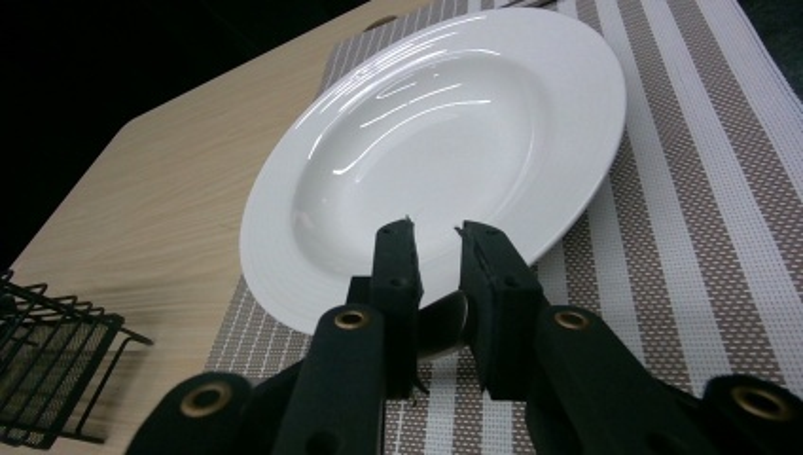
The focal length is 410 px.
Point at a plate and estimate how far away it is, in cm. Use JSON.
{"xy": [464, 129], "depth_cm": 24.1}
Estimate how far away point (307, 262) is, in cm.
21.3
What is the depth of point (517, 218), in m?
0.161
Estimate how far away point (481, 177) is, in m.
0.215
